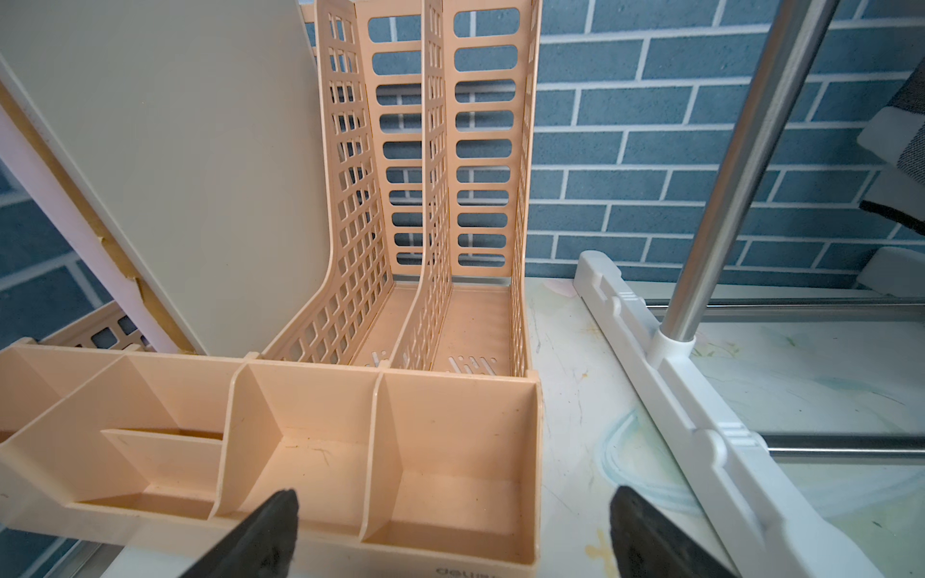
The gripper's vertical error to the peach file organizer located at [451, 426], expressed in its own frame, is 2.0 in down.
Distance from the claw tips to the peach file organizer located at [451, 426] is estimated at 3.5 in.
